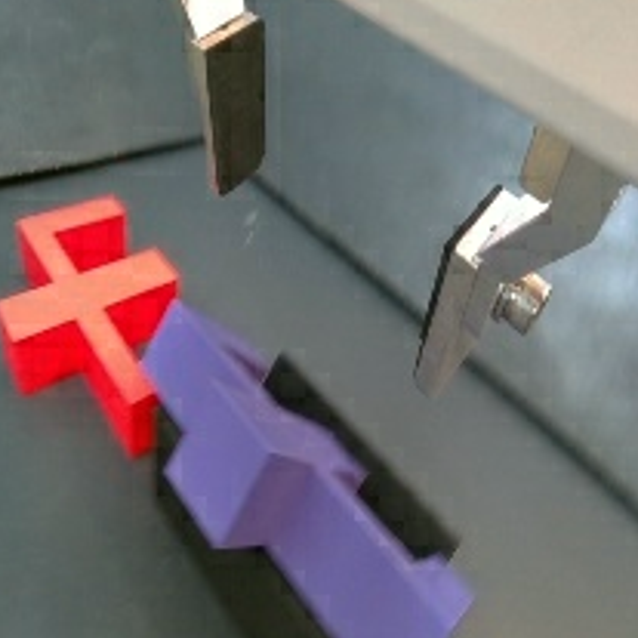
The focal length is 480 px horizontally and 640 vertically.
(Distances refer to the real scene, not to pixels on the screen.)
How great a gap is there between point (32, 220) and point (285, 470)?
0.25 metres

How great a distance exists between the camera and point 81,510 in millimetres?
227

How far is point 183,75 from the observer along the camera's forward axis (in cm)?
50.6

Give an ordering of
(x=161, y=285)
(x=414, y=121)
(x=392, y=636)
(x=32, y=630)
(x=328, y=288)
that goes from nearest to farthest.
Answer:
(x=392, y=636), (x=32, y=630), (x=161, y=285), (x=328, y=288), (x=414, y=121)

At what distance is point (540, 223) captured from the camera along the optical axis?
9.7cm

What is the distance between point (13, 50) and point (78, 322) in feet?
0.80

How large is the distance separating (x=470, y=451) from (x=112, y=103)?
388 millimetres

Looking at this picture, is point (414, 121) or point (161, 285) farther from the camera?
point (414, 121)

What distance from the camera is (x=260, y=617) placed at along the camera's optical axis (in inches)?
7.43

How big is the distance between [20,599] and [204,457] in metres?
0.11

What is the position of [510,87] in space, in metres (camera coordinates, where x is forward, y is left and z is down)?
(0.070, -0.027, -0.024)

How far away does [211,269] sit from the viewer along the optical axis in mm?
378

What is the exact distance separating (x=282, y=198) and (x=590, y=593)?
0.34 meters

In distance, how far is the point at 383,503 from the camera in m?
0.23

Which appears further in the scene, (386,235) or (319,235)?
(319,235)

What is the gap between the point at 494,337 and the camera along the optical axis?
363mm

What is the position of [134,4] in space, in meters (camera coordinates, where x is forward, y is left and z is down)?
(0.473, 0.181, -0.231)

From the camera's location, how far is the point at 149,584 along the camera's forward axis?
0.694 feet

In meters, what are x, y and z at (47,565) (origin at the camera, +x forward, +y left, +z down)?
(0.206, 0.122, 0.083)

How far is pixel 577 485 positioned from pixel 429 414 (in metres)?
0.10

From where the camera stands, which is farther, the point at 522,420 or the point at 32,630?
the point at 522,420

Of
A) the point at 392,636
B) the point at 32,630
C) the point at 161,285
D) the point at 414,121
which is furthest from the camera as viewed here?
the point at 414,121

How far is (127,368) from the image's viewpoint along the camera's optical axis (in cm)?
25.0
